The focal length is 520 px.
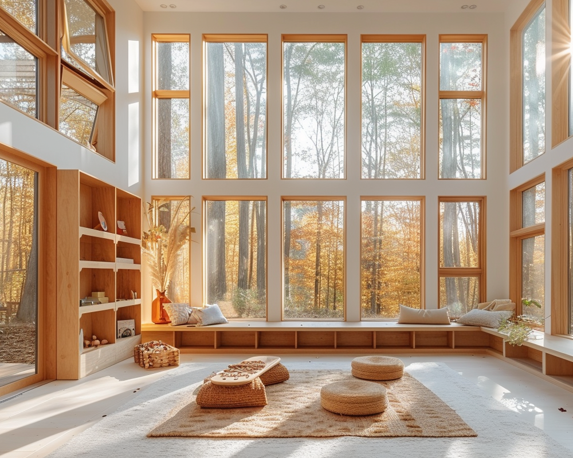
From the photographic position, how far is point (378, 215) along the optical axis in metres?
7.83

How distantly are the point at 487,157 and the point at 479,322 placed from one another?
2471mm

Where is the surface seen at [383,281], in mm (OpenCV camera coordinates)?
(1465, 788, 7787)

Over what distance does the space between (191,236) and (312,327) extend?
2.28 meters

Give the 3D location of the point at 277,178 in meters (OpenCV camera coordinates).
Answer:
(-0.14, -0.76, 7.80)

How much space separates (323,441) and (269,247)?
4.44 m

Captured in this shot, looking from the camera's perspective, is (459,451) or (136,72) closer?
(459,451)

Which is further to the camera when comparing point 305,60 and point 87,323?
point 305,60

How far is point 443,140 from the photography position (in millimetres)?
7836

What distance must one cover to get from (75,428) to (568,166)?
18.2 ft

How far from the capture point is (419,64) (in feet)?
25.9

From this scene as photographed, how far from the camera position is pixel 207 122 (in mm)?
8030

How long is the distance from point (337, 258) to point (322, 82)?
274 cm

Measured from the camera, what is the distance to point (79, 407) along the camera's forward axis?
4349 millimetres

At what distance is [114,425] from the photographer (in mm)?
3869

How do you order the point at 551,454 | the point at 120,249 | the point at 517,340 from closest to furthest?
the point at 551,454
the point at 517,340
the point at 120,249

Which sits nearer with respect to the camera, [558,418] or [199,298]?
[558,418]

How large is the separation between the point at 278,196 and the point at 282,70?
1967 mm

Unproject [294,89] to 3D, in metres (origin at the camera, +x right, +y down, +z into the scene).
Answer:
(0.13, -2.16, 7.96)

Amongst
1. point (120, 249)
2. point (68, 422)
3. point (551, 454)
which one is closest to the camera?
point (551, 454)

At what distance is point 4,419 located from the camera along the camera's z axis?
158 inches

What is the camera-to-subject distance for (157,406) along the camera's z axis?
4.36 meters

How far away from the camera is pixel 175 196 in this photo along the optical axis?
7881mm
